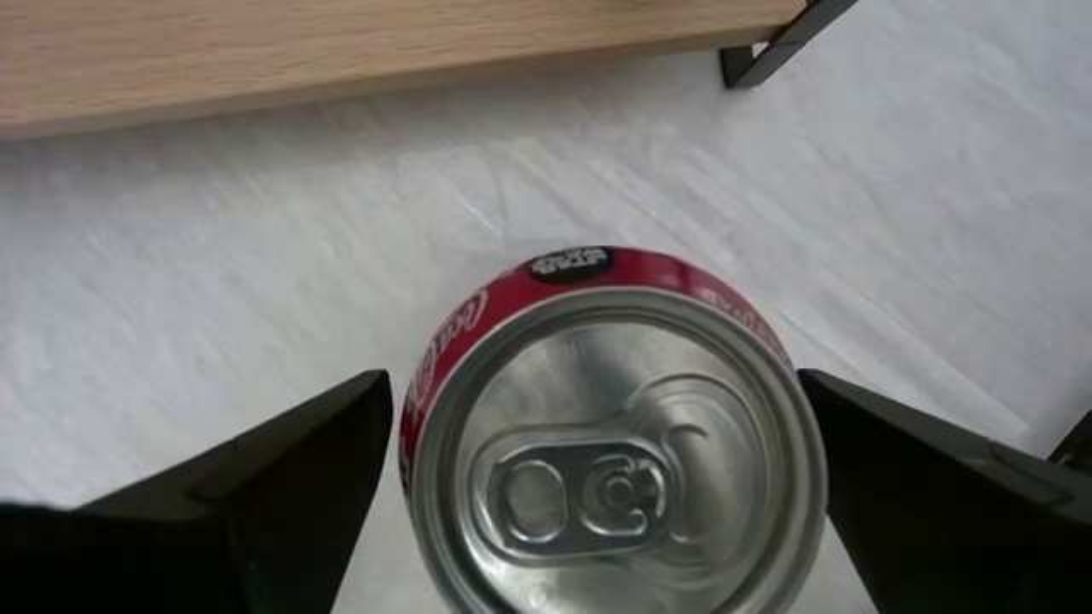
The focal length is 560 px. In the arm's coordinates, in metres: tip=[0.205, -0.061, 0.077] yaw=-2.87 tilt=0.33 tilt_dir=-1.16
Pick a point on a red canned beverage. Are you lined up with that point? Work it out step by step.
Red canned beverage: pixel (616, 469)
Where the gripper would land: (597, 400)
Offset right in the image: about 0.002 m
Offset up in the image: about -0.006 m
Image right, in the arm's axes = (cos(yaw), sin(yaw)) = (cos(-2.87), sin(-2.87)) = (-0.963, -0.268)
Image up, in the arm's axes = (-sin(yaw), cos(yaw)) = (0.268, -0.963)
Move = offset right * image right + offset up * image up = 0.002 * (-0.963, -0.268) + (-0.006) * (0.268, -0.963) = (-0.004, 0.005) m
New position = tip + move = (0.205, -0.061) + (-0.004, 0.005) = (0.201, -0.056) m
Length of the move = sqrt((-0.004)^2 + 0.005^2) = 0.006 m
Lined up (within 0.02 m)? 0.006 < 0.02, so yes
